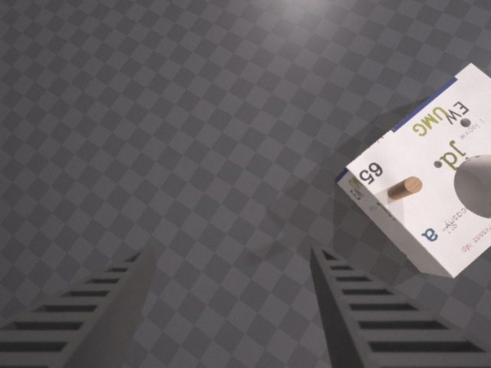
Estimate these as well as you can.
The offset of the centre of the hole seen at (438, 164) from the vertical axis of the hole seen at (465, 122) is 44 mm.
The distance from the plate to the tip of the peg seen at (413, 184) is 33 mm.
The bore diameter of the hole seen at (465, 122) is 8 mm.
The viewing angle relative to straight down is 14 deg.
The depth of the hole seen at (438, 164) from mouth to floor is 4 mm.
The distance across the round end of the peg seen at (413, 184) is 12 mm.
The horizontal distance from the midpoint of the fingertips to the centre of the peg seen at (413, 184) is 123 mm.
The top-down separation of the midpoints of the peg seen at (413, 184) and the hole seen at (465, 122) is 85 mm.
